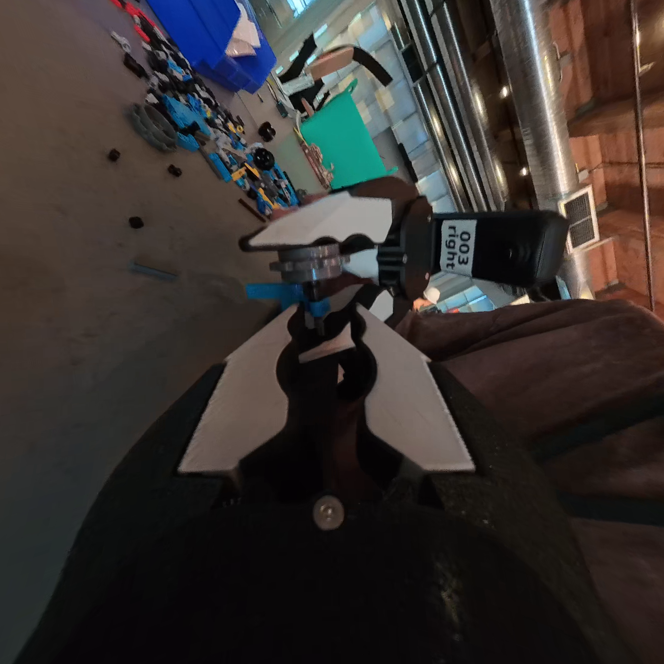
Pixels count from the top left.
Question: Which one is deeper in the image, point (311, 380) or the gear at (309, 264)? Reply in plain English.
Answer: Measured from the camera, the farther of the gear at (309, 264) and point (311, 380) is point (311, 380).

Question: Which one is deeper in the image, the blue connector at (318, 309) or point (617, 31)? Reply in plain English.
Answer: Measured from the camera, the farther of point (617, 31) and the blue connector at (318, 309) is point (617, 31).

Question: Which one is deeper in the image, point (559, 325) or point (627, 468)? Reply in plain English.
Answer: Measured from the camera, the farther of point (627, 468) and point (559, 325) is point (559, 325).

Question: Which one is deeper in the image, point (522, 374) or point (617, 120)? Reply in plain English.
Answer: Measured from the camera, the farther of point (617, 120) and point (522, 374) is point (617, 120).

